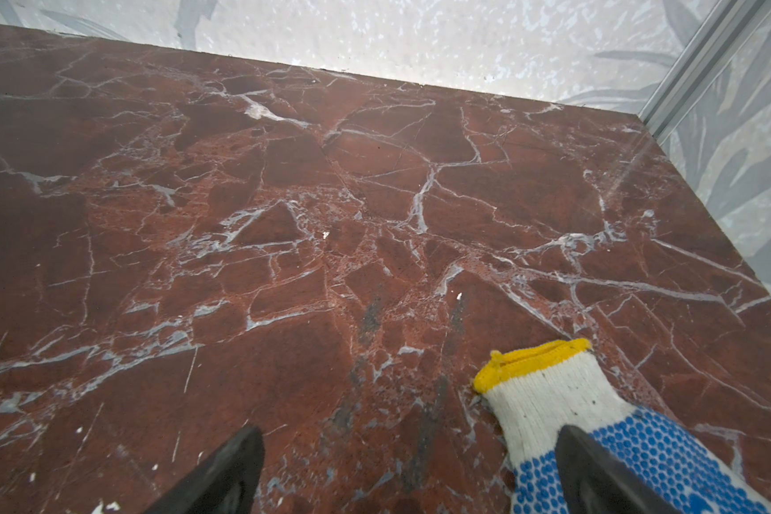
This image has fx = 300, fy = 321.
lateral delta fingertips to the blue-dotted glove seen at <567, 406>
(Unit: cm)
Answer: 8.4 centimeters to the right
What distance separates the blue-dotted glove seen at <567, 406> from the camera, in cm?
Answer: ~15.9 centimeters
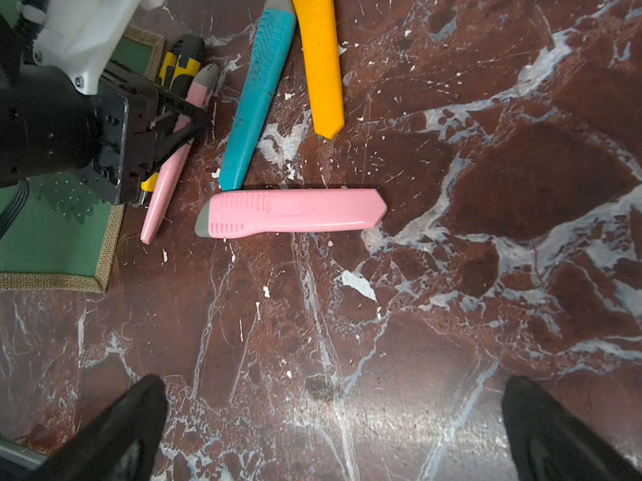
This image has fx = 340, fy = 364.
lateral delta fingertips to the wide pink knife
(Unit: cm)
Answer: 2.8 centimeters to the left
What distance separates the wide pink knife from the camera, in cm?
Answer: ~24.0 centimeters
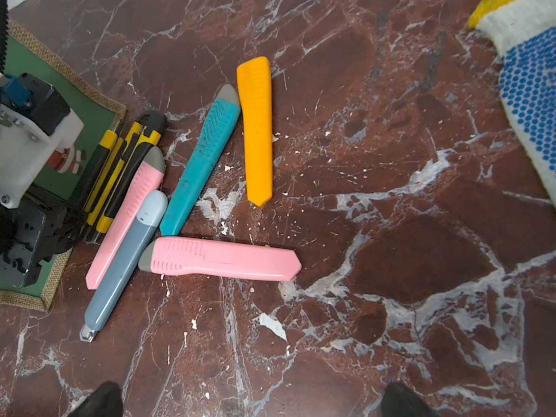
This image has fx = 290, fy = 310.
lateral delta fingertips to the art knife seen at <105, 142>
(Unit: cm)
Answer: 16.6 centimeters to the left
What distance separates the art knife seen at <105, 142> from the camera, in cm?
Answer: ~32.9 centimeters
